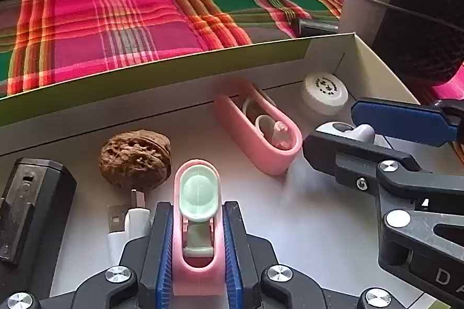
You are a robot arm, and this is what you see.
Question: If the right half of the photo were blacked out, could you still see the walnut?
1) no
2) yes
Answer: 2

Question: Relative to the walnut, is the camera's pointing error a leftward one?
1) no
2) yes
Answer: 1

